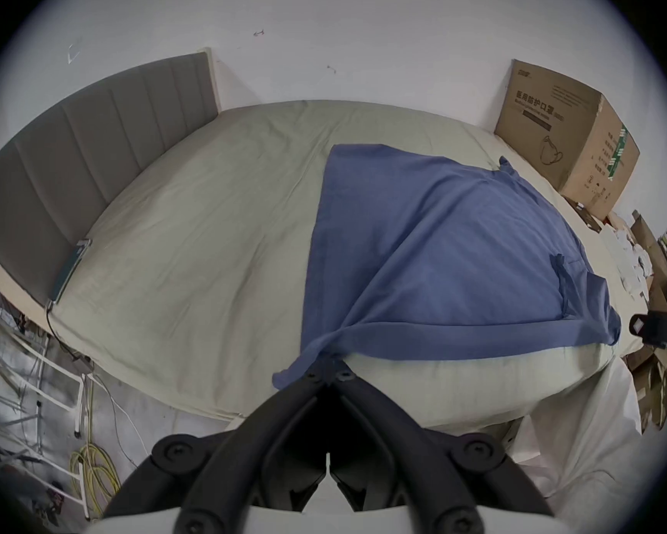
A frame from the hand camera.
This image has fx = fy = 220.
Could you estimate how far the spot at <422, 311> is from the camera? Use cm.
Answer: Roughly 21.5cm
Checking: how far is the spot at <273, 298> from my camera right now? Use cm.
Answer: Roughly 22.2cm
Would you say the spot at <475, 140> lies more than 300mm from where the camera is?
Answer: Yep
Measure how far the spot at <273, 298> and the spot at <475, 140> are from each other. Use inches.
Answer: Roughly 36.3in
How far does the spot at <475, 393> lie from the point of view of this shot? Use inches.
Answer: Roughly 6.5in
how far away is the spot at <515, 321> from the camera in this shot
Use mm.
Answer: Roughly 208mm
